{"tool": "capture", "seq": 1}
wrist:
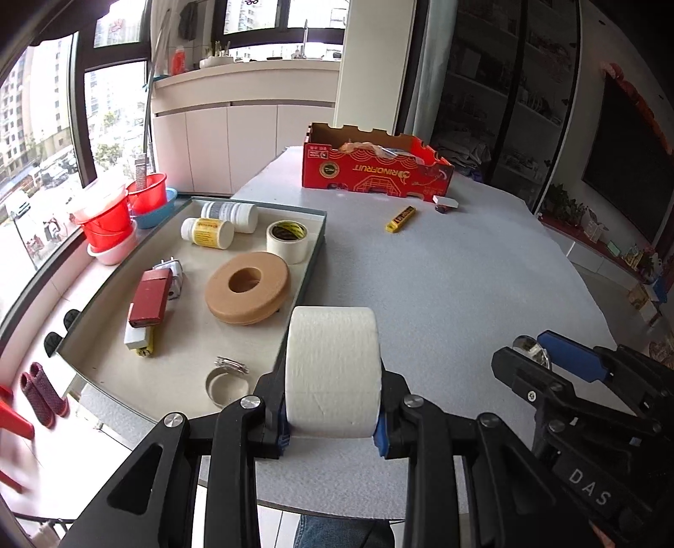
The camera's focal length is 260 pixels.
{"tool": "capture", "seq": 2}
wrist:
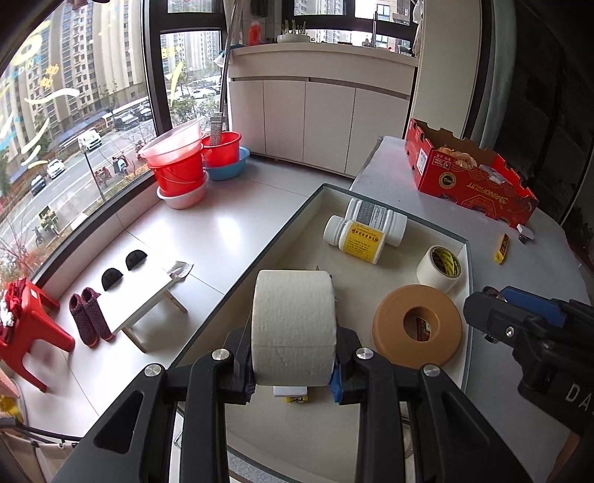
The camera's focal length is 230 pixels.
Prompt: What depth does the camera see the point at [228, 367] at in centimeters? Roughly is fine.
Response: 7 cm

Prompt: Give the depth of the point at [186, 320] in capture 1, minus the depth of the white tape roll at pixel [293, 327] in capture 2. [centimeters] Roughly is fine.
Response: 14 cm

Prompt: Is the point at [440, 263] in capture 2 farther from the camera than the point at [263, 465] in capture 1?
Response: Yes

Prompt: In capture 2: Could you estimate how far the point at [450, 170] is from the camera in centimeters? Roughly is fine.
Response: 31 cm

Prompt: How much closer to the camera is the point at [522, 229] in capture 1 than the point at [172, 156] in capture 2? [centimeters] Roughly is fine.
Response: 46 cm

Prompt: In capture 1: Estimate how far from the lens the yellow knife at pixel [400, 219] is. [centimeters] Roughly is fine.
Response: 39 cm

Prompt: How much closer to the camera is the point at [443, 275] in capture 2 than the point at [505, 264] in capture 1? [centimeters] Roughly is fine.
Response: 17 cm

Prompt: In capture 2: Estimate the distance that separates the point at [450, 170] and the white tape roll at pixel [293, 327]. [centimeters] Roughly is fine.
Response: 40 cm

